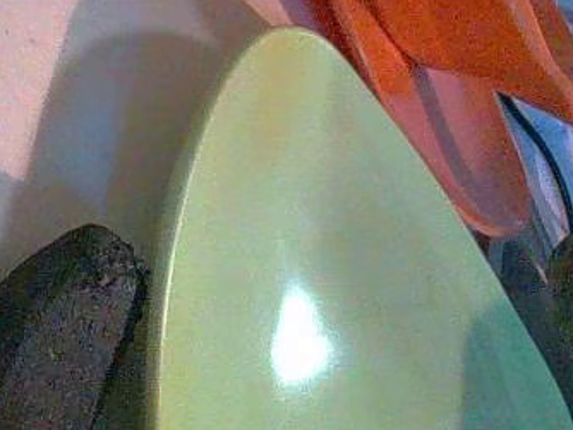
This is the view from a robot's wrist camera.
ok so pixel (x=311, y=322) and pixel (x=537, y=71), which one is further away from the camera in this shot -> Pixel (x=537, y=71) is more distant.
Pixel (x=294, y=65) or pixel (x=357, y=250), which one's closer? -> Pixel (x=294, y=65) is closer to the camera.
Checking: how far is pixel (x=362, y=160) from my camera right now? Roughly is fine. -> Depth: 19 centimetres.
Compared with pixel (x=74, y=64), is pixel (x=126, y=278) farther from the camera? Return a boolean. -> false
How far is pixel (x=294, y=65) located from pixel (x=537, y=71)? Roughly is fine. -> Straight line: 12 centimetres.
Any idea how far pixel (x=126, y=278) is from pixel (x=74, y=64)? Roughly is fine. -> Around 5 centimetres.
